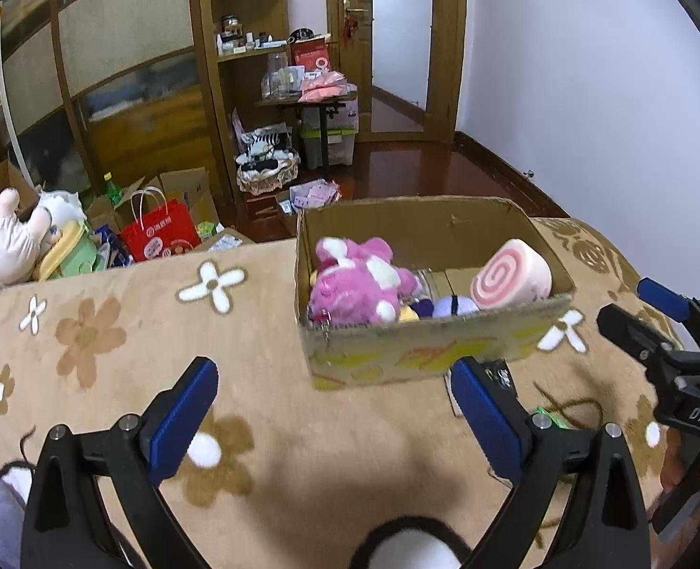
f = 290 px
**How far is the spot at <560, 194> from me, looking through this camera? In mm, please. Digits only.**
1175

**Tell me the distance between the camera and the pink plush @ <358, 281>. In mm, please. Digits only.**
191

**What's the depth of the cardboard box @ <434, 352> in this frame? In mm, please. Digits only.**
230

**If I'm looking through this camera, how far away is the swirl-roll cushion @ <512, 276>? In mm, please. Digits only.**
234

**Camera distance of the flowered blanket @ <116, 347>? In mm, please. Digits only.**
281

